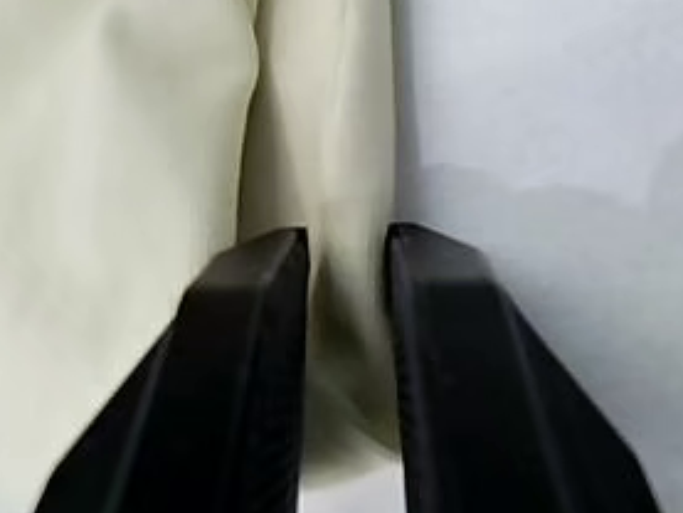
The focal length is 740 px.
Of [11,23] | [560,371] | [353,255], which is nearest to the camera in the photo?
[560,371]

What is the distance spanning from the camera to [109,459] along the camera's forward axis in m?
0.07

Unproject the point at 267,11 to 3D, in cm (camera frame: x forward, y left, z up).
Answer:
(10.9, 1.1, 3.6)

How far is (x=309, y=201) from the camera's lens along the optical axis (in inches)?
4.04

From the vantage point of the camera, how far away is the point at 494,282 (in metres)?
0.07

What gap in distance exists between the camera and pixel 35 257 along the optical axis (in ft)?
0.40

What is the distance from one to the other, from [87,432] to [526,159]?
0.06 metres

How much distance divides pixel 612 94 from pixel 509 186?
17 mm

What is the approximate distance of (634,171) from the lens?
86 mm

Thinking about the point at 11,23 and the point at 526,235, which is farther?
the point at 11,23

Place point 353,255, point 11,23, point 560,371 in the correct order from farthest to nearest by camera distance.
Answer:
point 11,23 → point 353,255 → point 560,371

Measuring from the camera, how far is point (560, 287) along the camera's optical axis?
91 millimetres

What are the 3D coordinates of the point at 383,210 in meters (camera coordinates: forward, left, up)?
(0.095, -0.005, 0.006)

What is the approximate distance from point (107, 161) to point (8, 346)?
0.119 feet

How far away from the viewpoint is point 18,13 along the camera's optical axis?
0.13m

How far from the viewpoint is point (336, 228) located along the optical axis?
0.311 ft

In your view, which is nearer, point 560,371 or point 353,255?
point 560,371

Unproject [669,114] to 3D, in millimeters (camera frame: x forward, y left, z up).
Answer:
(84, -38, 17)

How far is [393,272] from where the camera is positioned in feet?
0.27

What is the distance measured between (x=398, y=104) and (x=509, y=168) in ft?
0.06

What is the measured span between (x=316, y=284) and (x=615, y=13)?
0.166 feet

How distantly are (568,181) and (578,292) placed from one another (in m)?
0.01

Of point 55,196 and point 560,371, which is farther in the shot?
point 55,196
